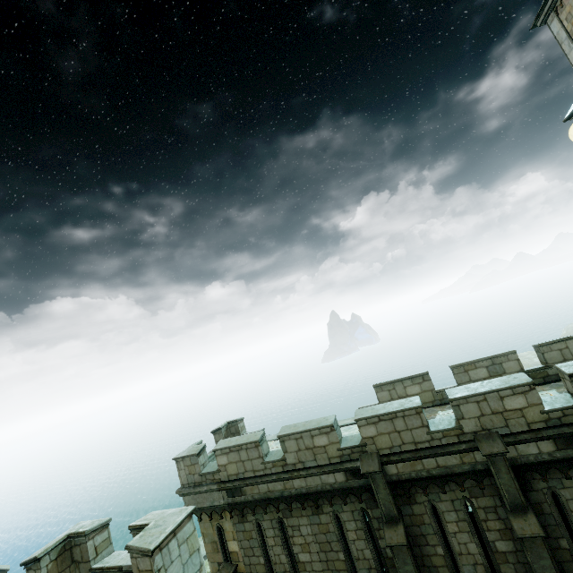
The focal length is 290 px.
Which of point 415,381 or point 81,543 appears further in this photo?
point 415,381

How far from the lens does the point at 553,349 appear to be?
34.5ft

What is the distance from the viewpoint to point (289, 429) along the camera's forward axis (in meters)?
10.7

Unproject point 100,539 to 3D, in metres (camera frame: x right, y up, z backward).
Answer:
(-4.62, -6.28, -7.12)

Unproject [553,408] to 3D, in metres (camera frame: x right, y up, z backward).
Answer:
(7.27, -3.32, -7.79)

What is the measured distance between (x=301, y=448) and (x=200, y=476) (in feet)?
15.7

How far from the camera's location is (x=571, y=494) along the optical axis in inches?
306

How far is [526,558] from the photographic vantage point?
760 centimetres

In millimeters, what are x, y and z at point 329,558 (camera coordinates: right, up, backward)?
(1479, -9447, -9961)

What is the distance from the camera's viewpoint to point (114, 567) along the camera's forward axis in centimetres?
649

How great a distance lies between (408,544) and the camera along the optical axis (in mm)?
8812

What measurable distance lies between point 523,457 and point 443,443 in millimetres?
1972

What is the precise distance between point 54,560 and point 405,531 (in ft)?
30.5

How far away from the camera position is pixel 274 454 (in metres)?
10.9

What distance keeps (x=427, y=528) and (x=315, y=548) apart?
397 cm

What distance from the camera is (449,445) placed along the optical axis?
854 cm

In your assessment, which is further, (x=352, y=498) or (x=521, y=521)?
(x=352, y=498)

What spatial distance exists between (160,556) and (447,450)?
7.83 m

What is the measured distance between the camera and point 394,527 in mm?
8898

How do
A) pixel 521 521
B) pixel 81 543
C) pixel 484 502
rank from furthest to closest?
pixel 484 502 → pixel 521 521 → pixel 81 543

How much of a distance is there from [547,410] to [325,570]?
898 cm

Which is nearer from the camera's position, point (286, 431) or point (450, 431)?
point (450, 431)

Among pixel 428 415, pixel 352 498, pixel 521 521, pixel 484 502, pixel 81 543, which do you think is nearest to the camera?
pixel 81 543
